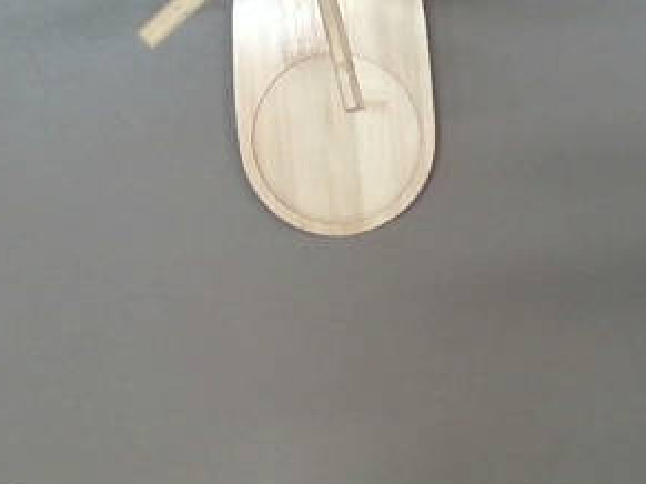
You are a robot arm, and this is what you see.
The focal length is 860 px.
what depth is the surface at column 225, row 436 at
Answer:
About 658 mm
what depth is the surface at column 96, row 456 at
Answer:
About 665 mm
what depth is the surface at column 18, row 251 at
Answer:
About 635 mm
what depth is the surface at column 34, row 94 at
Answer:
About 611 mm
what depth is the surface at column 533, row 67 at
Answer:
About 593 mm
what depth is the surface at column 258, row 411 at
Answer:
About 653 mm
